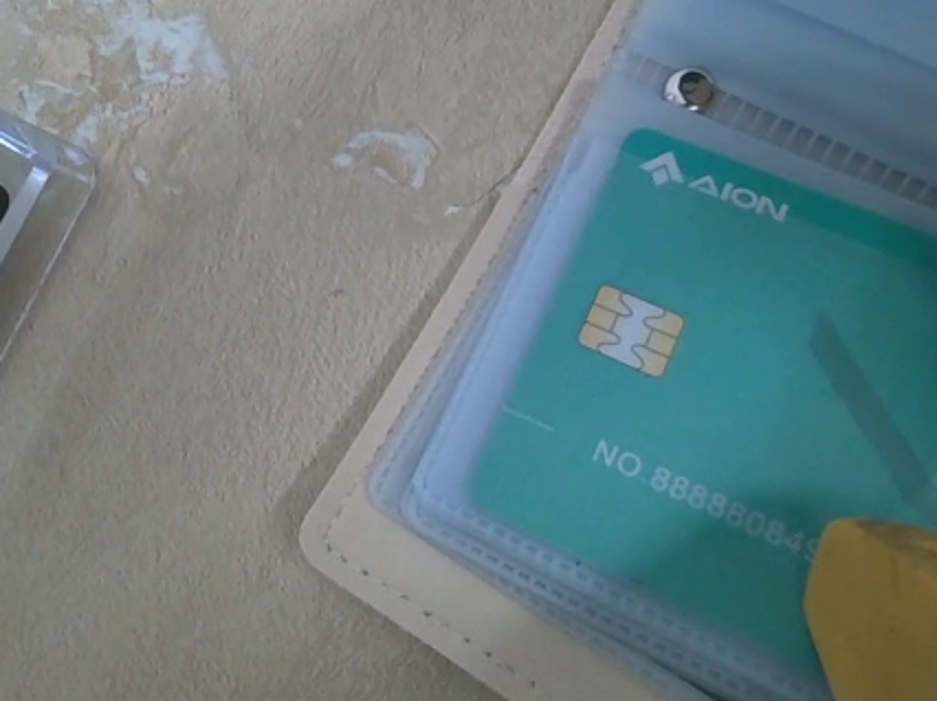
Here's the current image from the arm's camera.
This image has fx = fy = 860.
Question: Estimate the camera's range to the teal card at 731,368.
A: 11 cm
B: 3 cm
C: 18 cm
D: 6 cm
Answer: A

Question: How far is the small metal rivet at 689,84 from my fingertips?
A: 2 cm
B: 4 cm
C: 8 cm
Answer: C

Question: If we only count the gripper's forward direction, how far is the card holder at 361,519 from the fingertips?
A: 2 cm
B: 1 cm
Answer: A

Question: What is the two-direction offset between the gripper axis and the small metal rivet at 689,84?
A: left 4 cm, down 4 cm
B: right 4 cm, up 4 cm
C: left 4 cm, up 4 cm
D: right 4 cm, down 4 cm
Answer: B

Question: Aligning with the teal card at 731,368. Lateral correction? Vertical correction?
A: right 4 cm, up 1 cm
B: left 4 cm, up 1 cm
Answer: A

